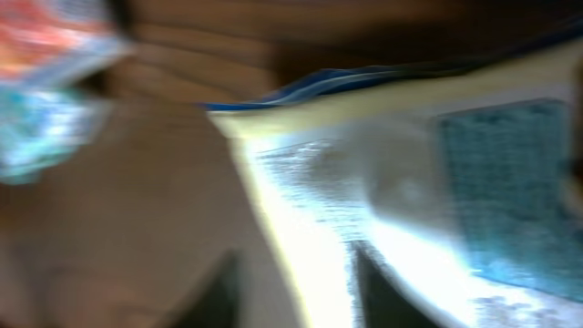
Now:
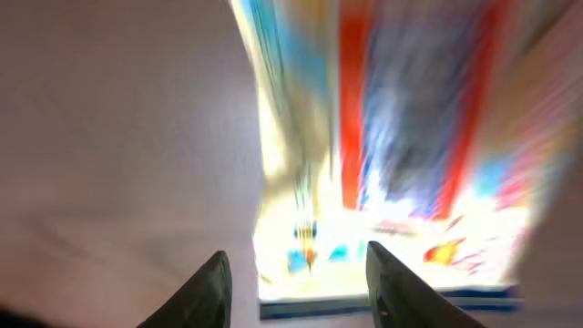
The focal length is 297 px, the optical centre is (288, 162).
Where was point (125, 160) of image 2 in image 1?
[173, 278]
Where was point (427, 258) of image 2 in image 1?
out of view
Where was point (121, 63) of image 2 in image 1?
[175, 216]
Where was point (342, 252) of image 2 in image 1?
out of view
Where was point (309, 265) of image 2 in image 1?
out of view
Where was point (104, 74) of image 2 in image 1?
[165, 221]
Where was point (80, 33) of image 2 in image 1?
[155, 197]
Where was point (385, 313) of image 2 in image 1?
on the gripper
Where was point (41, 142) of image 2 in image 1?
[125, 258]
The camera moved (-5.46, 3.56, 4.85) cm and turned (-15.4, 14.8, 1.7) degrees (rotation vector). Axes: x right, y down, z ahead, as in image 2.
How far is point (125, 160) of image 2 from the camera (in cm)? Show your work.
Match in image 1: (173, 278)
Lens distortion: small
With the camera's turn undone = (173, 278) rotated by (15.4, -14.8, -1.7) degrees = (88, 207)
Shift in y = 207 - 160 = 47 px
Pixels from centre = 207 - 162 = 45 px
Depth = (focal length * move down - pixels from centre * move ahead) / shift = (297 * 3.56 - 45 * 4.85) / 47 = (1057.32 - 218.25) / 47 = 839.07 / 47 = 17.9 cm
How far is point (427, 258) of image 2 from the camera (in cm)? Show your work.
Match in image 1: out of view, so can't triangulate
Estimated depth ≈ 16.6 cm
